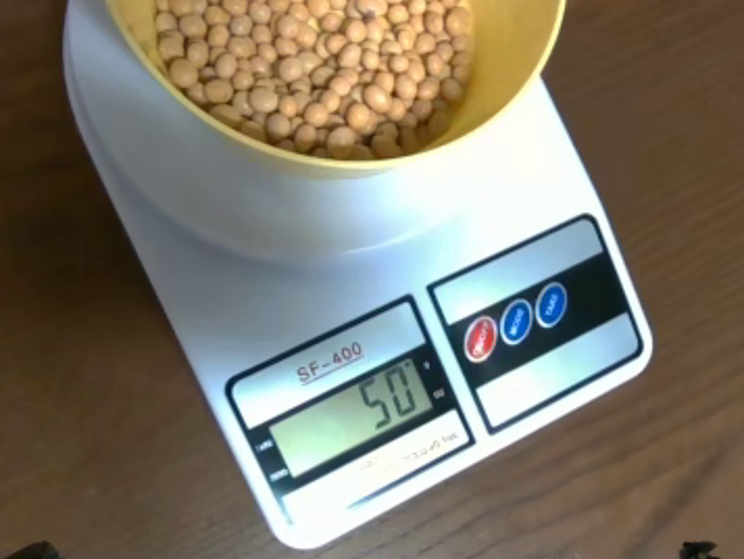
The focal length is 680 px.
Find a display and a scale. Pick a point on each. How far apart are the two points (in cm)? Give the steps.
Display: at (382, 399), depth ≈ 22.5 cm
Scale: at (405, 313), depth ≈ 22.6 cm
Offset in the image plane ≈ 2.9 cm
Depth offset = 22.6 - 22.5 = 0.1 cm
Total distance = √(offset in the image plane² + depth offset²) = √(2.9² + 0.1²) = 2.9 cm
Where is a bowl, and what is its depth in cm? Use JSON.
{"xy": [507, 21], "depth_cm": 20.0}
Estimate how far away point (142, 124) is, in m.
0.197
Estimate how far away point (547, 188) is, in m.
0.239
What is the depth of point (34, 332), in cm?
22.3
